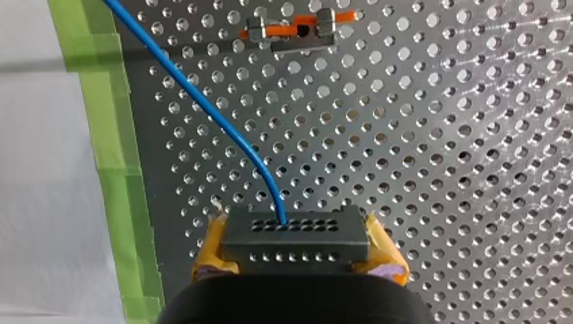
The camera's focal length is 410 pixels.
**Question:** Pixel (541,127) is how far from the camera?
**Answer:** Approx. 11.6 inches.

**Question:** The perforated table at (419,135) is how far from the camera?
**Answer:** Approx. 12.1 inches.

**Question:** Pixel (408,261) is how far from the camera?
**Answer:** Approx. 13.4 inches.

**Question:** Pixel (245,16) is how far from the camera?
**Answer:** Approx. 11.8 inches.

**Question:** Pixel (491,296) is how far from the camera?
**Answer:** Approx. 13.5 inches.

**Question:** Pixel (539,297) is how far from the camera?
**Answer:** Approx. 13.2 inches.

